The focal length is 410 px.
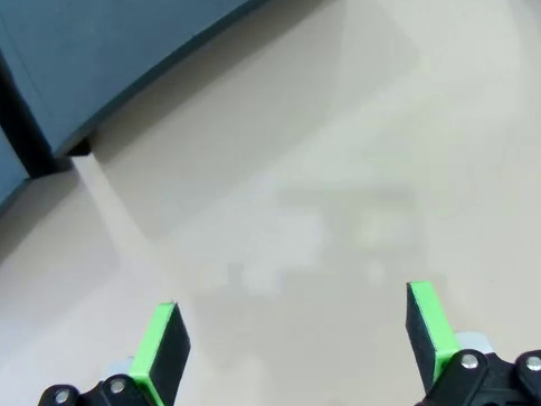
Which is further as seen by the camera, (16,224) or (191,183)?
(16,224)

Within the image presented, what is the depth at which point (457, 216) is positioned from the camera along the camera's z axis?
0.232 m

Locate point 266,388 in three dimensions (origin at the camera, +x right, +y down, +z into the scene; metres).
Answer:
(-0.003, 0.121, 0.248)

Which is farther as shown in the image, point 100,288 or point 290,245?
point 100,288

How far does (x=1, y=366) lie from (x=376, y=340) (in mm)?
318

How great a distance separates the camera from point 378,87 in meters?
0.244

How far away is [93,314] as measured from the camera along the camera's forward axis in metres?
0.273

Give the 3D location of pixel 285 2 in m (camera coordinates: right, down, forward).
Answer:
(0.009, -0.138, 0.258)

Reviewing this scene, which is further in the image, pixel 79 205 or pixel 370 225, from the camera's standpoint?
pixel 79 205

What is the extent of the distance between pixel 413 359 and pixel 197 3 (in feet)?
0.803

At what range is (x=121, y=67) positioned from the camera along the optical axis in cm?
20.5

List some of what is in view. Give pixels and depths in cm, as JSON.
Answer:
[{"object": "stand", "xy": [143, 13], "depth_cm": 20.0}]

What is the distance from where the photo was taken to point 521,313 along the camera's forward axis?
220mm

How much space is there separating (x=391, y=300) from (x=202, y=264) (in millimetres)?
121

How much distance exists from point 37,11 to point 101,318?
21.2 cm

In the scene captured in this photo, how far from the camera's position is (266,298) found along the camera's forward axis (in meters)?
0.251

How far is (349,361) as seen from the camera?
0.785 ft

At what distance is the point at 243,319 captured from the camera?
0.829ft
